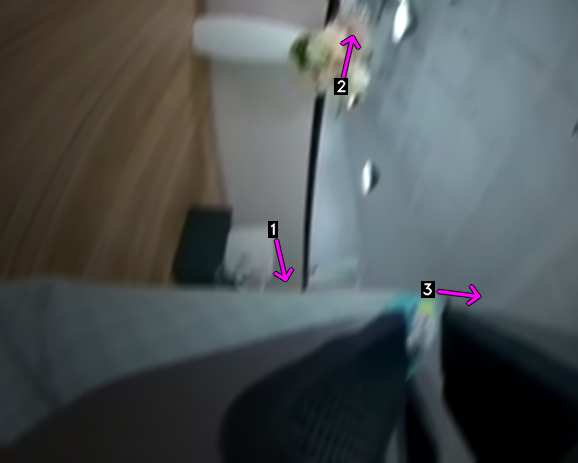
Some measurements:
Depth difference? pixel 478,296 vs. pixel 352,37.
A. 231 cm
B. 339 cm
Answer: B.
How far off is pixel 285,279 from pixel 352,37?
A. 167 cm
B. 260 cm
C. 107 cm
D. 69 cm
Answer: C.
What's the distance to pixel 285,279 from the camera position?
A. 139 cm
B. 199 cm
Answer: A.
